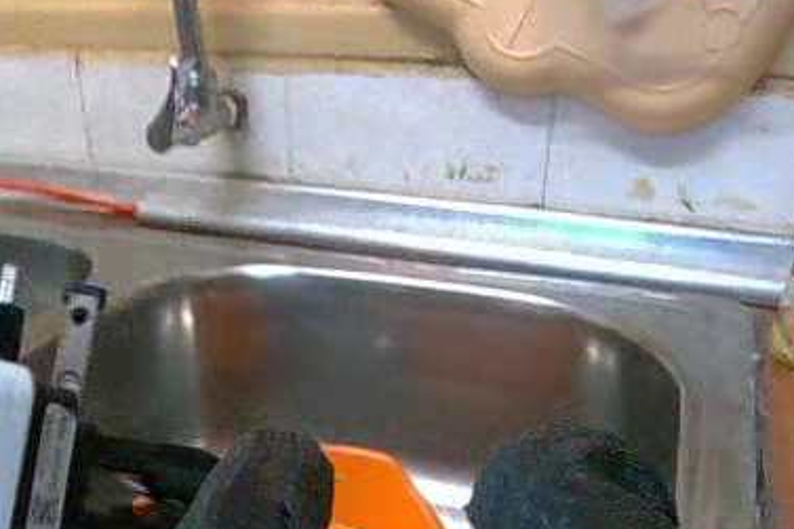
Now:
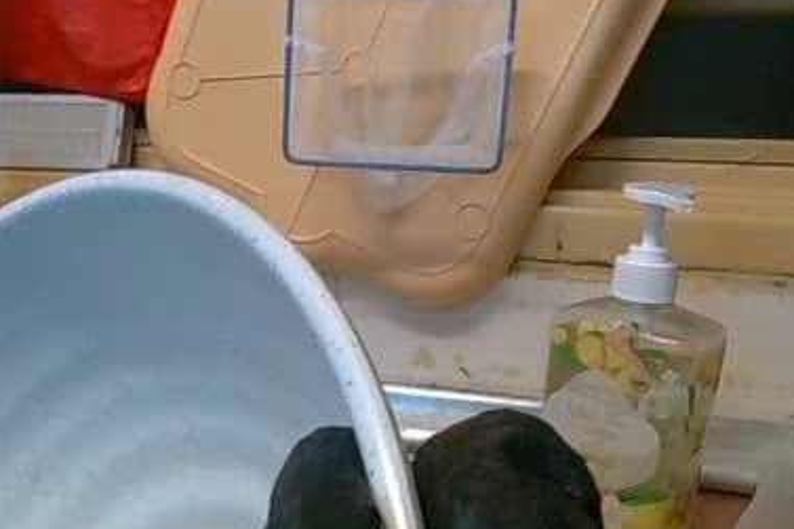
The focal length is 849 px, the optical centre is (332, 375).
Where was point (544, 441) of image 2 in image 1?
on the gripper
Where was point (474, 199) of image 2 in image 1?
[727, 3]
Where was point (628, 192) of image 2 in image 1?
out of view
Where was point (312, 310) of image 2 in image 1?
moved
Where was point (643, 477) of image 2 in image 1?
out of view
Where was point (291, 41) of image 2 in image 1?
out of view
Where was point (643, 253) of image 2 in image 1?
out of view
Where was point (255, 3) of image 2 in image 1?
out of view
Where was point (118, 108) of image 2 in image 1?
out of view
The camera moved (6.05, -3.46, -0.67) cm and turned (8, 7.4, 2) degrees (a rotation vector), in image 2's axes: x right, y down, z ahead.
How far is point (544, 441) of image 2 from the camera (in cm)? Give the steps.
Same point in image 1: it moves with the camera, so can't triangulate
Depth ≈ 8.3 cm
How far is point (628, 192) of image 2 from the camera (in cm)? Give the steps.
Same point in image 1: out of view, so can't triangulate
Depth ≈ 40.0 cm
